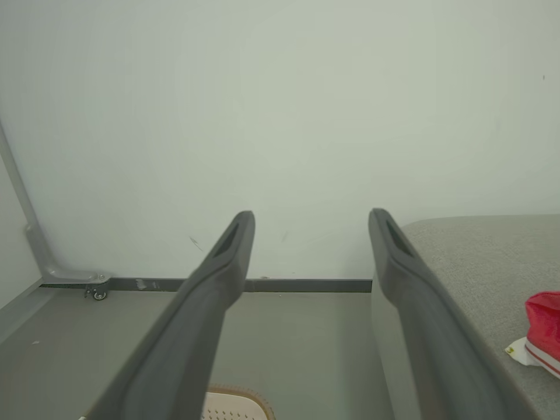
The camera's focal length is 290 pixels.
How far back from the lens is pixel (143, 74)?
~28.6 inches
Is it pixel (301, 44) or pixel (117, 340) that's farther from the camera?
Pixel (117, 340)
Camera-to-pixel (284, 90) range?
~27.2 inches
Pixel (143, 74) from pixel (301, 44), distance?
~15.0 inches
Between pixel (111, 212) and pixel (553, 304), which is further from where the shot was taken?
Pixel (111, 212)
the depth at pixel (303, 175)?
~30.1 inches
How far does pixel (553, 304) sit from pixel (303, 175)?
~23.7 inches
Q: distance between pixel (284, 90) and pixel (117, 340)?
~30.8 inches
